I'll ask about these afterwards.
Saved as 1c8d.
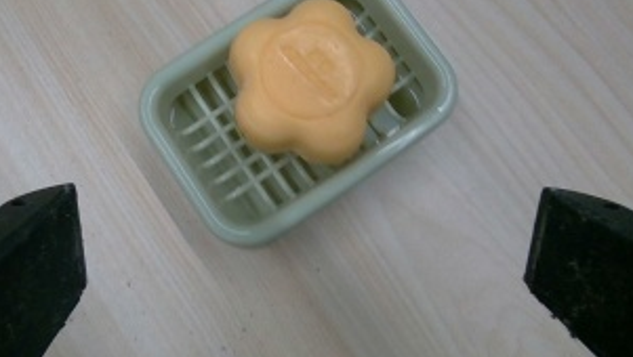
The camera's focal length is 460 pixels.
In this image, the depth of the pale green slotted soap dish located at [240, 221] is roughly 19.8 centimetres.
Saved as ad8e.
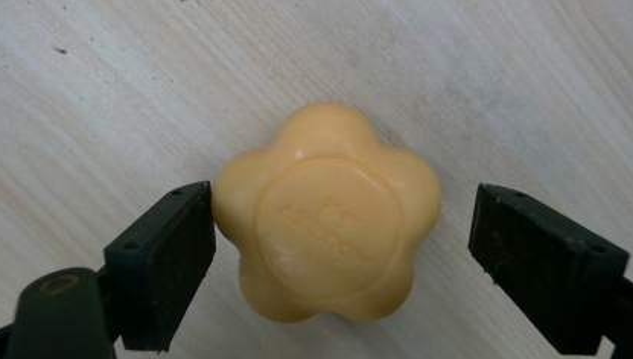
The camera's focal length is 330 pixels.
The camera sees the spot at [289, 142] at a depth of 7.6 centimetres.
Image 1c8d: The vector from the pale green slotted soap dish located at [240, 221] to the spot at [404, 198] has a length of 7.9 centimetres.
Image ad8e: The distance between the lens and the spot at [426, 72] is 11.7 centimetres.
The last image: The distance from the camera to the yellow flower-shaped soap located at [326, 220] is 7.3 centimetres.
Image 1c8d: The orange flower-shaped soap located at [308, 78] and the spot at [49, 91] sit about 13.2 centimetres from each other.
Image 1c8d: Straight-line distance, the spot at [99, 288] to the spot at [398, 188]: 14.7 centimetres.
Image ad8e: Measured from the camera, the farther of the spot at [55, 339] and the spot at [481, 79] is the spot at [481, 79].
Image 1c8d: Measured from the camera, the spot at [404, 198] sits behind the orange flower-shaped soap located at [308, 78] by 5.3 centimetres.
